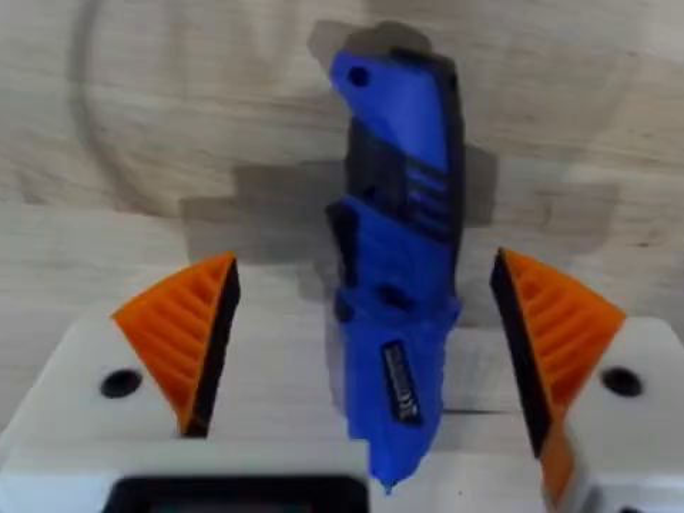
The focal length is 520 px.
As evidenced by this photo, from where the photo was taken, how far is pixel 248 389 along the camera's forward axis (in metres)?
0.278

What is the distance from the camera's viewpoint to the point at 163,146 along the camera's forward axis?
0.699ft

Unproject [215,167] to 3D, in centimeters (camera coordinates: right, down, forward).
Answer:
(-5.2, -3.7, 21.8)

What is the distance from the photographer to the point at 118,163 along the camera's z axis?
215mm

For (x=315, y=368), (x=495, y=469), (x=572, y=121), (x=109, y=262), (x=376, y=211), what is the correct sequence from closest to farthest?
(x=376, y=211), (x=572, y=121), (x=109, y=262), (x=315, y=368), (x=495, y=469)

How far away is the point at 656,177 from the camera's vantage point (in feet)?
0.756

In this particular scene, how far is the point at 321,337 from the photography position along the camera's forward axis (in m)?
0.264

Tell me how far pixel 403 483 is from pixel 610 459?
25.0cm

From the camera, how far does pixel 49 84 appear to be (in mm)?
200

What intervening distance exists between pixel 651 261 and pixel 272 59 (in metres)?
0.202

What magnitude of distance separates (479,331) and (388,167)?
12.1 cm

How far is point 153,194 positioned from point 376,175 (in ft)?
0.325

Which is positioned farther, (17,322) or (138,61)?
(17,322)

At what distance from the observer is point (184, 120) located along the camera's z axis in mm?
208

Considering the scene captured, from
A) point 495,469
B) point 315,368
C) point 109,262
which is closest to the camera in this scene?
point 109,262

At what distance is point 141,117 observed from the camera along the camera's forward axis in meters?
0.207

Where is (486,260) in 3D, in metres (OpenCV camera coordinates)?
(0.069, 0.002, 0.246)

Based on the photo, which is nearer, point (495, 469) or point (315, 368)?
point (315, 368)

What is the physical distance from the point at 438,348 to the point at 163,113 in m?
0.149

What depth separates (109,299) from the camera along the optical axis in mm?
246

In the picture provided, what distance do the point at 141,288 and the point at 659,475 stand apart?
215 millimetres

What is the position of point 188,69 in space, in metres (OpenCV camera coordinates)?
(-0.058, -0.071, 0.199)
